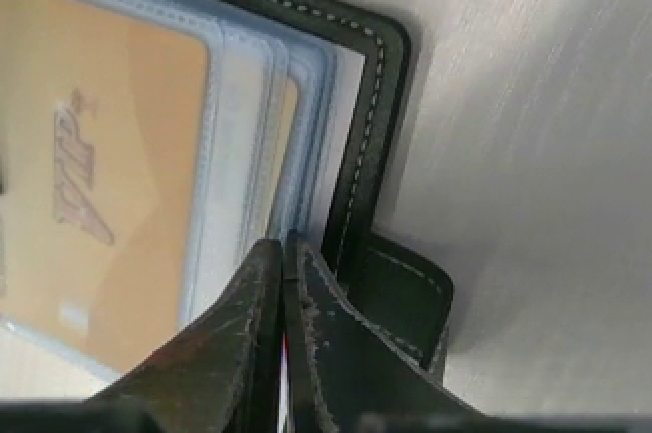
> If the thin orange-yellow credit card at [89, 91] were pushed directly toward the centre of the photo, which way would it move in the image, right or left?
Right.
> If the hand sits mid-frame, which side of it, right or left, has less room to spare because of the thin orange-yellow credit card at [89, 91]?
Left.
